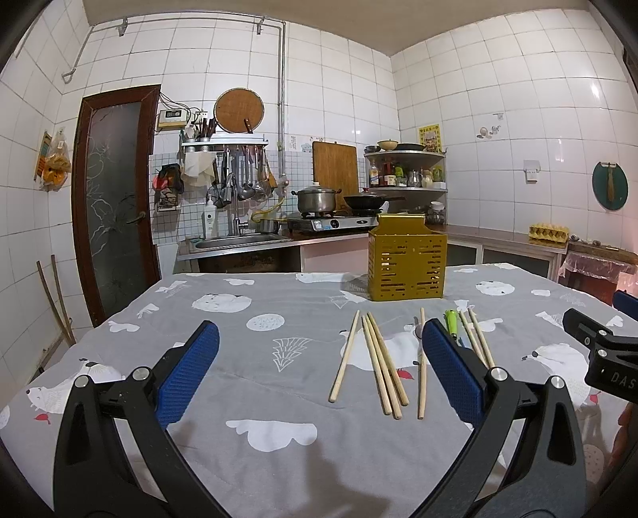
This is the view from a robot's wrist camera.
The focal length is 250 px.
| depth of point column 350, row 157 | 2.00 meters. |
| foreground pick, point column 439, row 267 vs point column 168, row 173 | Point column 439, row 267. |
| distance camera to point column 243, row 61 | 1.41 meters. |
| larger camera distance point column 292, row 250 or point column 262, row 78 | Point column 262, row 78. |
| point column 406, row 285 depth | 0.46 meters. |
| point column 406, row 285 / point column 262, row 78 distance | 1.87 meters. |
